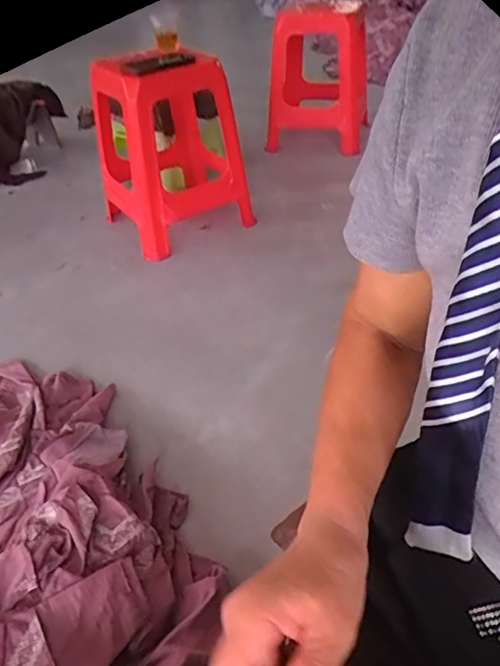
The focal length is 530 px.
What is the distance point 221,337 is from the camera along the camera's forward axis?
1133 mm

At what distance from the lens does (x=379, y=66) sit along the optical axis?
2.527 m

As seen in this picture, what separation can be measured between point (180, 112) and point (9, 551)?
119.1 cm

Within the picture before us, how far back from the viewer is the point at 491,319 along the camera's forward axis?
221 millimetres

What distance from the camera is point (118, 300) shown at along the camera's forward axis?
4.259 feet

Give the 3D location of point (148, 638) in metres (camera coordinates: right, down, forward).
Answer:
(-0.119, 0.357, 0.614)

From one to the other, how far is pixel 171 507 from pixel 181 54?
1.082 metres

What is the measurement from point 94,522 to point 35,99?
183.7 centimetres

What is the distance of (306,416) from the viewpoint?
0.947 meters

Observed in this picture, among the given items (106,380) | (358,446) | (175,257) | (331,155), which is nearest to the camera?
(358,446)

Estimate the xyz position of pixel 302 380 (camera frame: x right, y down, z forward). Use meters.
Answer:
(0.102, 0.092, 1.018)

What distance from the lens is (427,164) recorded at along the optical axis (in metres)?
0.228

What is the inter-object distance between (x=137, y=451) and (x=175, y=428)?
8.9 cm

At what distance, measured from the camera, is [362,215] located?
1.002 ft

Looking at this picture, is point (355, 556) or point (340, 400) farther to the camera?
point (340, 400)

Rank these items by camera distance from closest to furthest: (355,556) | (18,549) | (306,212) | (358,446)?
(355,556)
(358,446)
(18,549)
(306,212)

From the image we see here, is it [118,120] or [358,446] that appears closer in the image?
[358,446]

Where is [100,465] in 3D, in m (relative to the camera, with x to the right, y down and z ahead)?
(-0.222, 0.197, 0.779)

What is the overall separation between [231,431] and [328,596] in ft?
2.185

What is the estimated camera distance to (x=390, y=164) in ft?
0.846

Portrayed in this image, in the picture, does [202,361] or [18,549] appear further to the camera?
[202,361]

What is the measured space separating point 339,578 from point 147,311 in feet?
3.538

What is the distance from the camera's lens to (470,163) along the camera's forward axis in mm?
218
